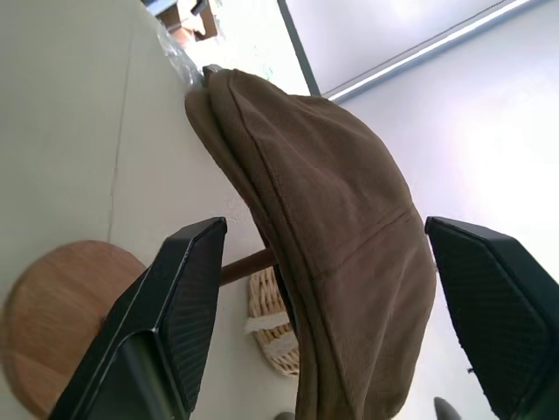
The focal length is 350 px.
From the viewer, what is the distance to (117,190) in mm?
351

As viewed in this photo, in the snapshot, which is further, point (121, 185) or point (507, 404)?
point (121, 185)

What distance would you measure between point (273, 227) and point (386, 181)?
74 mm

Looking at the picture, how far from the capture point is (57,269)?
247 mm

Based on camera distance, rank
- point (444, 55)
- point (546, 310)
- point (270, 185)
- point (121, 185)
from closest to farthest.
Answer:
1. point (546, 310)
2. point (270, 185)
3. point (121, 185)
4. point (444, 55)

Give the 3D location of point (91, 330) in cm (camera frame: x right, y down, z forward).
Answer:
(-13.4, 8.7, 24.8)

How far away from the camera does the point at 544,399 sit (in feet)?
0.204

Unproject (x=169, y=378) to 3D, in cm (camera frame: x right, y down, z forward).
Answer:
(-2.0, 3.1, 6.4)

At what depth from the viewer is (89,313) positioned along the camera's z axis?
253 millimetres

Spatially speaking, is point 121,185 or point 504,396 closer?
point 504,396

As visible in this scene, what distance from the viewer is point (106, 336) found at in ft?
0.189

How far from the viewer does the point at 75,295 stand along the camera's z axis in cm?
25.0

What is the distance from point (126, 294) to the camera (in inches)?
2.57

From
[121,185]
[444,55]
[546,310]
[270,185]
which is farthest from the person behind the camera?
[444,55]

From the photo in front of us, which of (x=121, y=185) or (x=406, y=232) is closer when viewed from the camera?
(x=406, y=232)

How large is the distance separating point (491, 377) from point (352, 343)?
0.037 m

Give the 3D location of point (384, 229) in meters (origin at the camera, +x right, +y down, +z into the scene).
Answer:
(0.042, 0.008, 0.137)

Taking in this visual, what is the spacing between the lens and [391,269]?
13.2cm

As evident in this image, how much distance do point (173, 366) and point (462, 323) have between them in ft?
0.227

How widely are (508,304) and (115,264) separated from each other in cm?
29.7

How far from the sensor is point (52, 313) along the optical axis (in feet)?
0.751

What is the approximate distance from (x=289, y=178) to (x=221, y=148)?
0.079ft

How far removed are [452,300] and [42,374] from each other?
0.233m
